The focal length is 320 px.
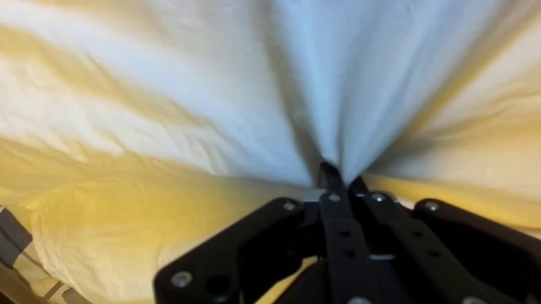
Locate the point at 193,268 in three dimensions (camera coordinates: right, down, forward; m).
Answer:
(-0.021, 0.032, 0.089)

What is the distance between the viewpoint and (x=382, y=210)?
11.8 centimetres

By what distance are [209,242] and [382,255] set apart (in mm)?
54

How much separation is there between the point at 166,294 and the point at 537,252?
0.345ft

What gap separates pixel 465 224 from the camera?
4.21 inches

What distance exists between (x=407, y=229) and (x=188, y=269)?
0.07 meters

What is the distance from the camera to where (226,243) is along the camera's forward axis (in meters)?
0.10

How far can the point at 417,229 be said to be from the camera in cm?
9.8

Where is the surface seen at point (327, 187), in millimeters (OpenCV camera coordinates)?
(25, 15, 139)

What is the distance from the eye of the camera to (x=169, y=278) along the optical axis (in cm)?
8.5

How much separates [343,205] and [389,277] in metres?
0.04

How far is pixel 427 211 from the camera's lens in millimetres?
116

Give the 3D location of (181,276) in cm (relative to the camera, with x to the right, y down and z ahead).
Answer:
(-2.4, 3.3, 8.6)

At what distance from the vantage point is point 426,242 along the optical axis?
0.09 m

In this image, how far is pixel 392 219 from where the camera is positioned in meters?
0.11

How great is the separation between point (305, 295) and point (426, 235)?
42 millimetres

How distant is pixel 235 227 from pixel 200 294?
2.8 cm

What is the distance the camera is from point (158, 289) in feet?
0.27
